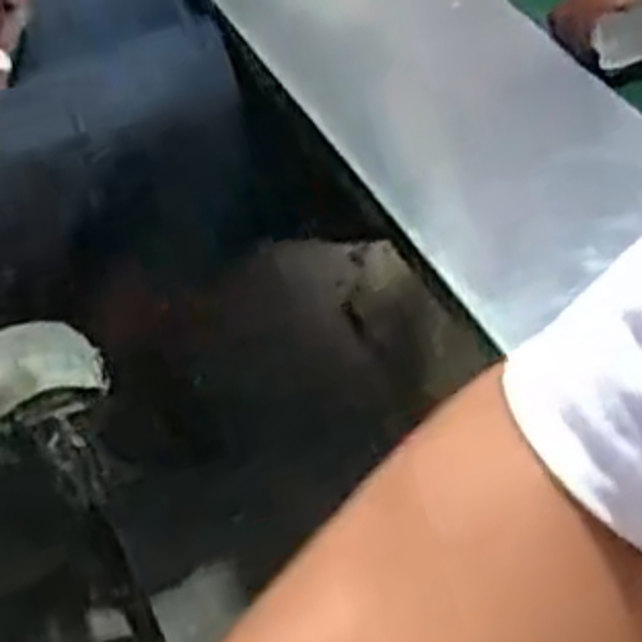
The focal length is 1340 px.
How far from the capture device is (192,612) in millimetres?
1602

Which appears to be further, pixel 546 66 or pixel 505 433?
pixel 546 66

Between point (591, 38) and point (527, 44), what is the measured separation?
8.7 cm

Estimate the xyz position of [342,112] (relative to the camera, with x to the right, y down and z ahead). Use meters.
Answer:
(0.018, -0.175, 1.120)

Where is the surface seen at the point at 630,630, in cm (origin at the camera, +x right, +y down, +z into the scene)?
(6.8, 6.8, 29.6)

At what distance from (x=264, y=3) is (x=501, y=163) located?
351mm

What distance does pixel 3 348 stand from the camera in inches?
49.72

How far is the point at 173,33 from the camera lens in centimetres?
127.2

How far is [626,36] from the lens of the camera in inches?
43.61

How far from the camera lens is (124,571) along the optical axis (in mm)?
1503

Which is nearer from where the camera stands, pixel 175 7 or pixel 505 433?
pixel 505 433

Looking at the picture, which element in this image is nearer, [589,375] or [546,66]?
[589,375]

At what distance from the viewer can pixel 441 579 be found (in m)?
0.289

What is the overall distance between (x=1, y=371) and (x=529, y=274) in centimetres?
53.2

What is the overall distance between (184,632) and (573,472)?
137.3 cm

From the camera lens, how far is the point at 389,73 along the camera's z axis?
3.787ft

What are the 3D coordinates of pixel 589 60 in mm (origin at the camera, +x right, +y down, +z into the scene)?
(228, -221, 1112)

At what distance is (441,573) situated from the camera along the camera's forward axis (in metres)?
0.289

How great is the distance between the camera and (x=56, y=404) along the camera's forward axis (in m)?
1.287

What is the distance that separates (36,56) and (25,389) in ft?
1.049

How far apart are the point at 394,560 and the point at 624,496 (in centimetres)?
5.1

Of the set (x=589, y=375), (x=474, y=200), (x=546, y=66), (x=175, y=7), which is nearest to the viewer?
(x=589, y=375)

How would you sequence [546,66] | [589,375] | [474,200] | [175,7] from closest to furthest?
[589,375] → [474,200] → [546,66] → [175,7]
